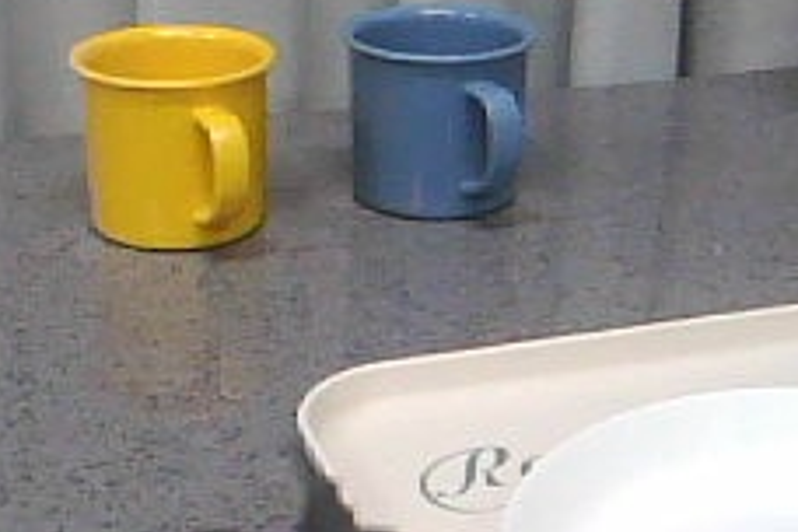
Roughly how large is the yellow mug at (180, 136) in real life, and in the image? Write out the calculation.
True size ~ 6.8 cm
Opposite edges: (85, 136), (264, 136)
Size in the image = 264 - 85 = 179 px
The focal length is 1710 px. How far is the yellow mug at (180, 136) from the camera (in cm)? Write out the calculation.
Distance from the camera = focal length * true size / size in the image = 1710 * 6.8 / 179 = 65.0 cm
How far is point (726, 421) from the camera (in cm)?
47.8
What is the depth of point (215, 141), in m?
0.616
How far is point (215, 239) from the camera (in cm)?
64.9
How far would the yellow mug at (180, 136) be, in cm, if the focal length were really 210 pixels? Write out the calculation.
Distance from the camera = focal length * true size / size in the image = 210 * 6.8 / 179 = 8.0 cm
